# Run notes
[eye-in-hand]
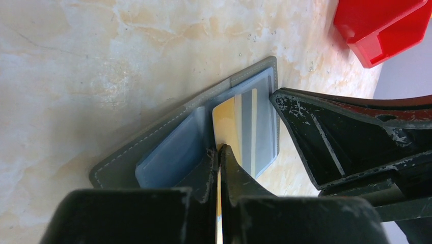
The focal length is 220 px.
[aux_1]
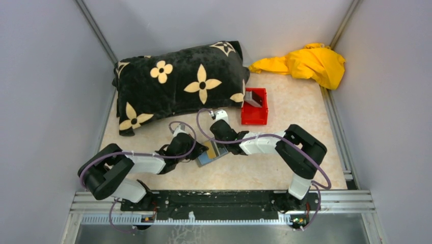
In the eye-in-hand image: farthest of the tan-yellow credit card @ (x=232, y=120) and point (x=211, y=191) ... the tan-yellow credit card @ (x=232, y=120)
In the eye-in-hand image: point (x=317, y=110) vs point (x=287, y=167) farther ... point (x=287, y=167)
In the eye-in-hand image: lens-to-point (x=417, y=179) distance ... 12.0 cm
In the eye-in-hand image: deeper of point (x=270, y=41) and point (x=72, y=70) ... point (x=270, y=41)
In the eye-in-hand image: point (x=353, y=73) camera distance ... 38.3 cm
